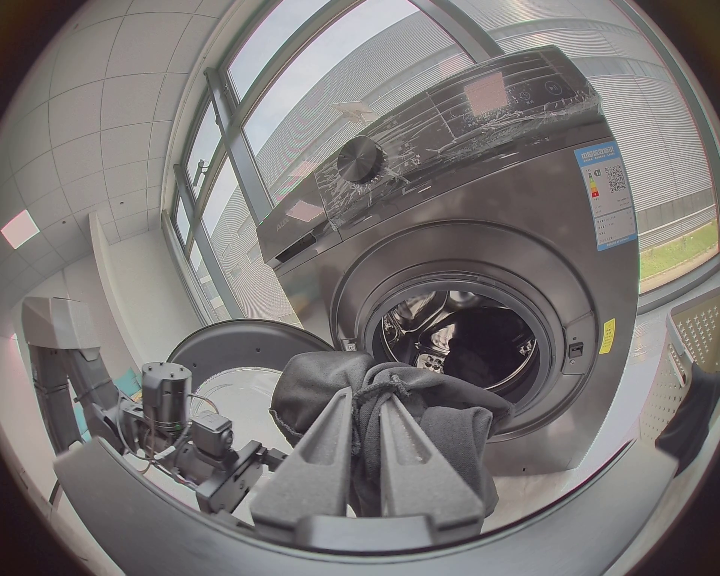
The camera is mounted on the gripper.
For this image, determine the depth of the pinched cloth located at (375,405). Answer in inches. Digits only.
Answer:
2.9
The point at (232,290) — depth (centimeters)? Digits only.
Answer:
212.8
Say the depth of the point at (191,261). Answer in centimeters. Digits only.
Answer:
273.2
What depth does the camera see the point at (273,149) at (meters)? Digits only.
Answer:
1.089
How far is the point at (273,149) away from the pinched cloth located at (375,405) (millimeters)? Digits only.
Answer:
1548
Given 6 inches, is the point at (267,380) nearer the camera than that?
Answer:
No.
